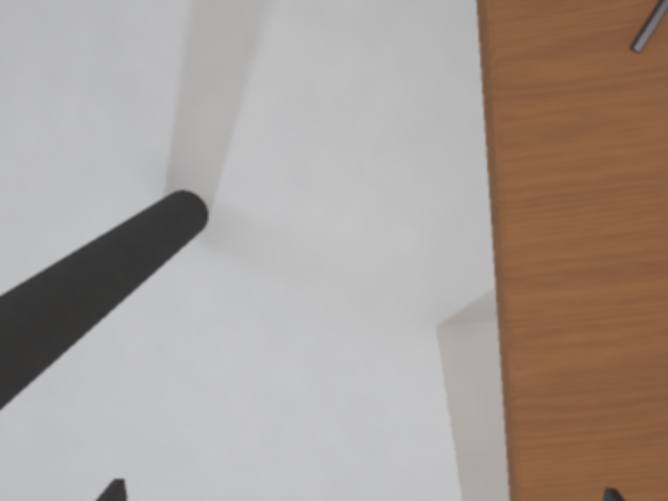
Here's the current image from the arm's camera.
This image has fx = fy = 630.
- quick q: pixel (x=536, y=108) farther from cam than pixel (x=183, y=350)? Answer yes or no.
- No.
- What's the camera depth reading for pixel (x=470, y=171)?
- Depth: 1.16 metres.
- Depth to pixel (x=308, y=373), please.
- Depth: 1.30 metres.
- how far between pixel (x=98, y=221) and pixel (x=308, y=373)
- Looks like 0.51 metres.
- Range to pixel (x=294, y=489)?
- The depth is 1.39 metres.
